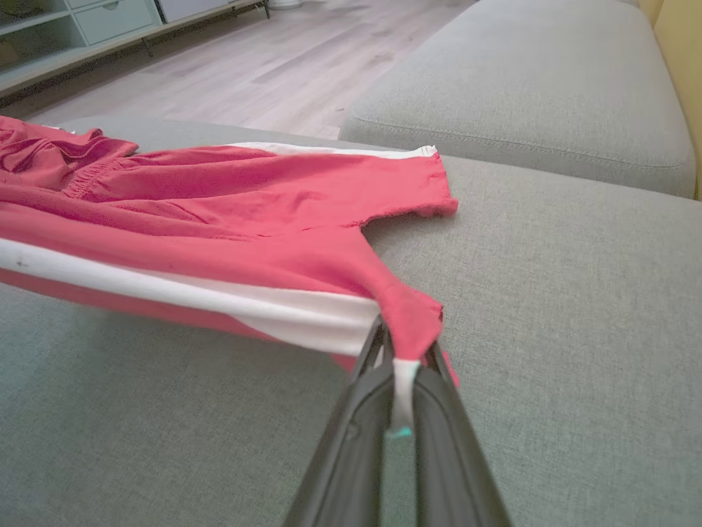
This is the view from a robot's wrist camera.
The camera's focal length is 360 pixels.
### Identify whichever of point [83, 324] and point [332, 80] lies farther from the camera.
Point [332, 80] is further.

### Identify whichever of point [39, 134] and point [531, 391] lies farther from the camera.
Point [39, 134] is further.

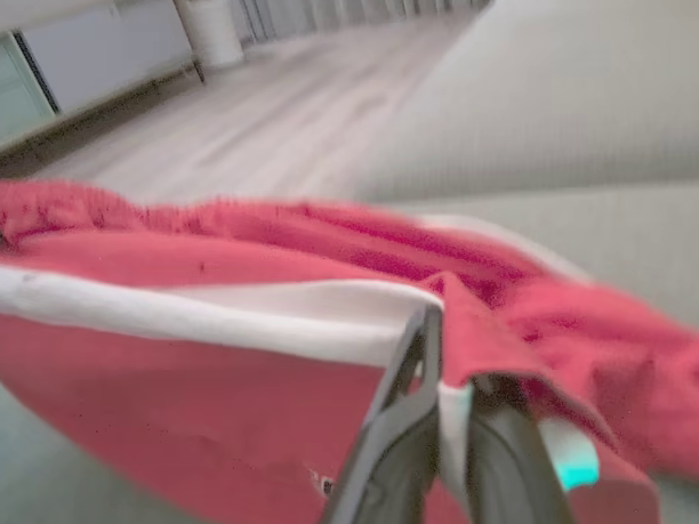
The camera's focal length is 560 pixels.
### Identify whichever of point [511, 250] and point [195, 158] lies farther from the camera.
Point [195, 158] is further.

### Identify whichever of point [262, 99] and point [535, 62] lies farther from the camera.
Point [262, 99] is further.

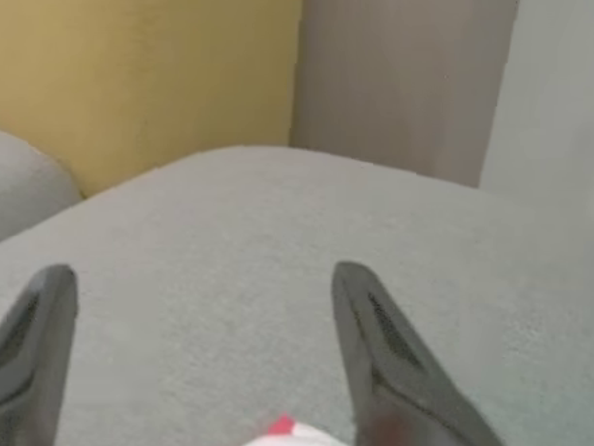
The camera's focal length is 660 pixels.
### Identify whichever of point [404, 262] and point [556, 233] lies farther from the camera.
Point [556, 233] is further.

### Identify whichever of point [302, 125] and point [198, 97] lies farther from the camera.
Point [302, 125] is further.

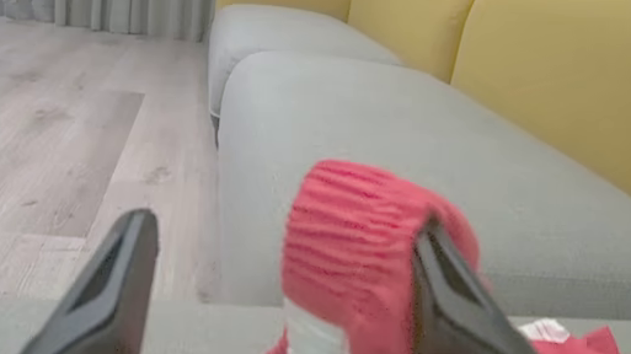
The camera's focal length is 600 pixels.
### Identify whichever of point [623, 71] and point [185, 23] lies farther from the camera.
Point [185, 23] is further.

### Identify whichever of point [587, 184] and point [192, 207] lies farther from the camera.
Point [192, 207] is further.

